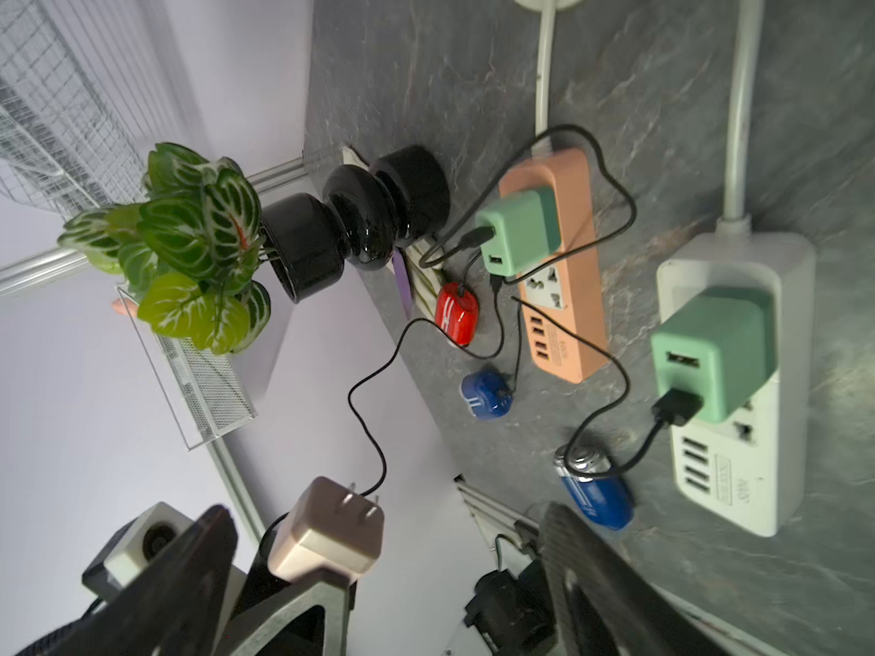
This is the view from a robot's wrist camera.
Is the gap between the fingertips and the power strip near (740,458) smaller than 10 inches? yes
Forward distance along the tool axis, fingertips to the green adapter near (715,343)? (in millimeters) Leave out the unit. 65
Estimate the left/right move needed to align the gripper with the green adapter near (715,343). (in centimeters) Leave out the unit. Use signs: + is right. 13.0
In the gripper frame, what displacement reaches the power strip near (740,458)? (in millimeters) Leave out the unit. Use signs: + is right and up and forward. (192, -65, 86)
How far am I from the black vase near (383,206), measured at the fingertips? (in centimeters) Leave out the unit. 29.1
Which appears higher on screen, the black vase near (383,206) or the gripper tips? the black vase near (383,206)
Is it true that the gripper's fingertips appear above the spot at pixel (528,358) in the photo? no
